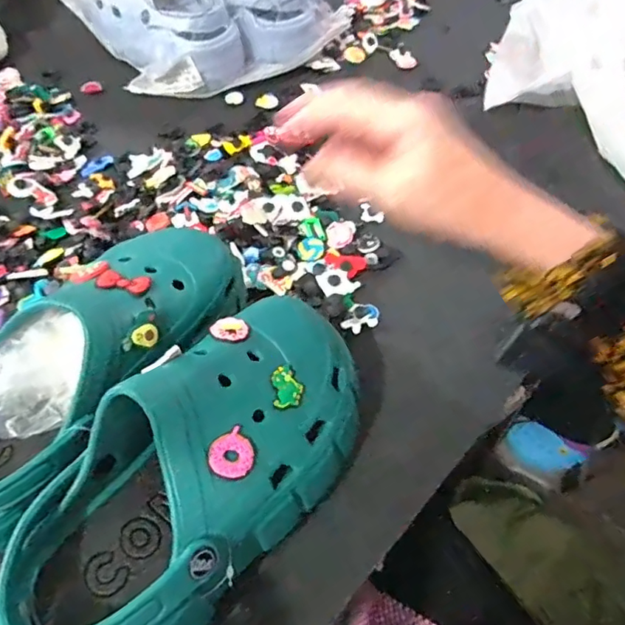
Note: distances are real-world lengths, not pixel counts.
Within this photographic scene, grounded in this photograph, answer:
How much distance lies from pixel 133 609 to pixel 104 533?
5.6cm

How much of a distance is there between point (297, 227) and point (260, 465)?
10.62 inches

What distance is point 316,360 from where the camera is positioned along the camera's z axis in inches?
13.93

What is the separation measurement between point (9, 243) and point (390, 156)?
0.399 metres

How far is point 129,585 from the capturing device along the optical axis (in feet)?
0.948

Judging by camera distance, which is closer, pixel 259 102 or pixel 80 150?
pixel 80 150

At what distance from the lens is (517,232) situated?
0.292 m

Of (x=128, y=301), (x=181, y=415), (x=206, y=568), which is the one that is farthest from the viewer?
(x=128, y=301)

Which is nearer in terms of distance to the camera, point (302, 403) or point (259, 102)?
point (302, 403)

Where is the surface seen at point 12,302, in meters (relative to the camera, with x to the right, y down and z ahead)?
(-0.261, -0.008, 0.469)

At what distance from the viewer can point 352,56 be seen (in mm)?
728

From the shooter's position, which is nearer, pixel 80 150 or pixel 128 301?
pixel 128 301

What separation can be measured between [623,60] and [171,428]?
22.99 inches

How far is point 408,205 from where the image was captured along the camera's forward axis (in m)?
0.298

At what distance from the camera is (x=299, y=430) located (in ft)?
1.098

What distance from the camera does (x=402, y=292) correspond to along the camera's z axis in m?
0.507

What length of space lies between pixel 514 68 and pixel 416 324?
40.4cm

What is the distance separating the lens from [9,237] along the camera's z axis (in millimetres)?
516

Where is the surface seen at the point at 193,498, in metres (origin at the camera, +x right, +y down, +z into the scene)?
(-0.066, 0.103, 0.296)

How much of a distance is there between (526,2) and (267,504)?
0.772 metres

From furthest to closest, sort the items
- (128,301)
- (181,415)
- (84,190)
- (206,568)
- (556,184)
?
(556,184) → (84,190) → (128,301) → (181,415) → (206,568)

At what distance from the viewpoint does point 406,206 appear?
0.299m

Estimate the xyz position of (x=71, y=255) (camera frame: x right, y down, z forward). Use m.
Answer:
(-0.224, -0.053, 0.501)
